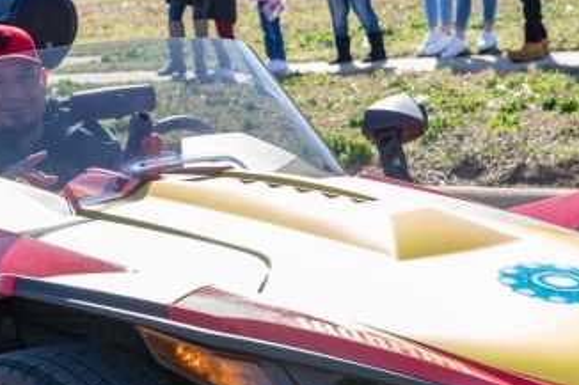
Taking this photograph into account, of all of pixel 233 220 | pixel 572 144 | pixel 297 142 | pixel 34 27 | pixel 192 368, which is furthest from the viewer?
pixel 572 144

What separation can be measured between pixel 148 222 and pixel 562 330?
3.20 feet

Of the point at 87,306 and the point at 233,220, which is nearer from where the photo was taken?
the point at 87,306

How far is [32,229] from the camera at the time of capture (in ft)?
11.5

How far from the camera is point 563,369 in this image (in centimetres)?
292

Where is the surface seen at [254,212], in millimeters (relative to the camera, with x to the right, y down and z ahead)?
(-76, 43, 3655)

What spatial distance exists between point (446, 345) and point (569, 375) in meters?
0.22

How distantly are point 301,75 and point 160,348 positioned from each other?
11.0 m

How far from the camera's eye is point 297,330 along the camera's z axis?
9.44 feet

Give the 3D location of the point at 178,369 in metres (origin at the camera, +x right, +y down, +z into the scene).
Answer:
(-0.20, 0.32, 3.03)

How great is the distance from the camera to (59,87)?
4.28m

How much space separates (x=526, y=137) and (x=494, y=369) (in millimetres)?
7002

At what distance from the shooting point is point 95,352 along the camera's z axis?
10.3 ft

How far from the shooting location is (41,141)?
411 centimetres

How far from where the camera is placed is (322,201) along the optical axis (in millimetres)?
3733

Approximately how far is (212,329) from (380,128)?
1813mm

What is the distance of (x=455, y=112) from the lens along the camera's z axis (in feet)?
35.7

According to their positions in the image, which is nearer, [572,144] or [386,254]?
[386,254]

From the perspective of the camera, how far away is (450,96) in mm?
11461

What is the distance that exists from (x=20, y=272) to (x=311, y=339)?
68 cm

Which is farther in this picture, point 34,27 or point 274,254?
point 34,27

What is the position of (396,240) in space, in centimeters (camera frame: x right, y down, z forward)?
(22, 10, 346)

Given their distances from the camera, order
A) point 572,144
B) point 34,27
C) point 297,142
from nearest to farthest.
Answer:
point 297,142
point 34,27
point 572,144
